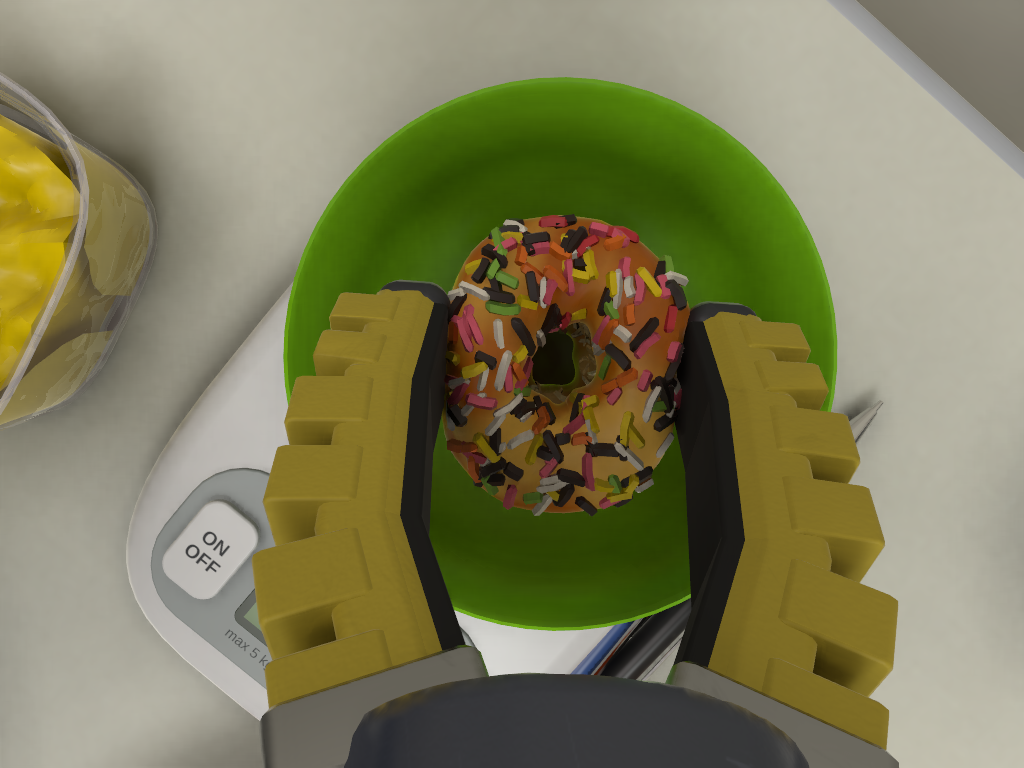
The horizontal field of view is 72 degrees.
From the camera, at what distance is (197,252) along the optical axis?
0.741ft

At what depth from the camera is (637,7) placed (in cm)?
21.9

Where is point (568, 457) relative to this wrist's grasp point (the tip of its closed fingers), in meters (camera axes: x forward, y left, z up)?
(0.004, -0.001, -0.012)

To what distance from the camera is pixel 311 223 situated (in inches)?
8.85

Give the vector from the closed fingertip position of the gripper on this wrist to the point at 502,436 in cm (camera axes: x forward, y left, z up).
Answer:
(0.1, 1.1, -0.8)

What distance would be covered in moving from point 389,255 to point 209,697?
0.168 metres

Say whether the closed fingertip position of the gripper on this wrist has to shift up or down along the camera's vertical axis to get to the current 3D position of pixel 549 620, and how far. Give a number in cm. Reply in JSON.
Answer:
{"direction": "down", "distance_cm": 5.0}

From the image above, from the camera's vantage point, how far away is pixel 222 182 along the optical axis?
22.4cm

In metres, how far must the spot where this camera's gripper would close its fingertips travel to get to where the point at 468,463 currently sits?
0.021

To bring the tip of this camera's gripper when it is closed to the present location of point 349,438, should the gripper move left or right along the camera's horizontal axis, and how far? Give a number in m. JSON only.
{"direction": "left", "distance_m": 0.031}

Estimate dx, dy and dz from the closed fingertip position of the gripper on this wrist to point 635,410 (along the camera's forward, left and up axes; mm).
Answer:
(1, -13, -3)

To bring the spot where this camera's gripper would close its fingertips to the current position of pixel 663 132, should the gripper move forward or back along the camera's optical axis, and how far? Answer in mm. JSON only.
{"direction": "forward", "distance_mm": 29}

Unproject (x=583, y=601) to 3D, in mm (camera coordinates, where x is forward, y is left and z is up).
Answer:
(158, -16, -49)

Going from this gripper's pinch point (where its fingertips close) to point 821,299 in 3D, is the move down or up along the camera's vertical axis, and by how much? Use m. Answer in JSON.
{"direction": "up", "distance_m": 0.019}

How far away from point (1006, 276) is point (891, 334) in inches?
1.58

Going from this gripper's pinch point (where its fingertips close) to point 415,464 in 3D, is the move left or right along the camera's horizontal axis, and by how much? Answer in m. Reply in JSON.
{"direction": "left", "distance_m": 0.022}

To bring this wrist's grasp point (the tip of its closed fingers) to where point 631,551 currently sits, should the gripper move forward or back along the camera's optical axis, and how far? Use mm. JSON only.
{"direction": "forward", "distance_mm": 48}

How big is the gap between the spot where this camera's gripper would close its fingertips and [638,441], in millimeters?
16

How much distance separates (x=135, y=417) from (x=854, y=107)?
0.250 metres

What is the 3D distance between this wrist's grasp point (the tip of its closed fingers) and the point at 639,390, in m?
0.013
